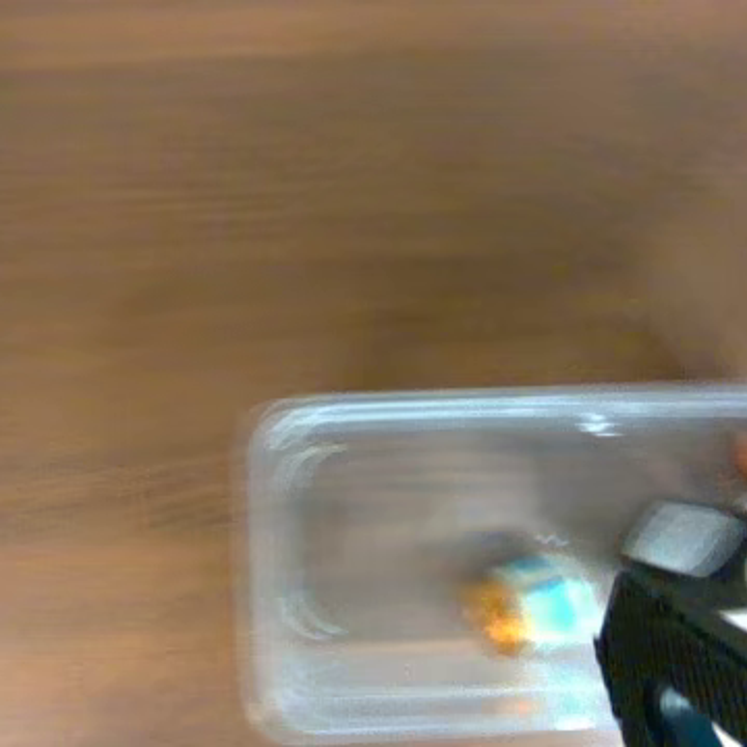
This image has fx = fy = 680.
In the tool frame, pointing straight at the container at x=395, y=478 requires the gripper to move down.
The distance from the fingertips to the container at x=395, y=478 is 284 millimeters.
